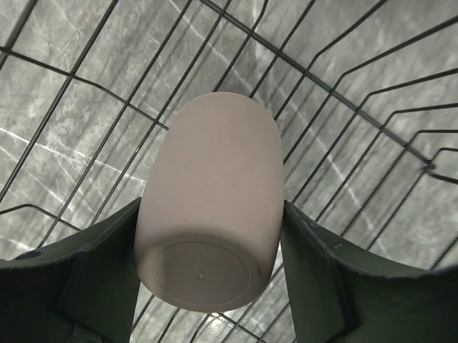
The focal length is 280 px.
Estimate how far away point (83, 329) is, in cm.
7.6
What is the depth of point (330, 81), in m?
0.245
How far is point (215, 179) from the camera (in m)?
0.111
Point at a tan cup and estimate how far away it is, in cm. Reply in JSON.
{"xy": [207, 237], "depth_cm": 9.8}
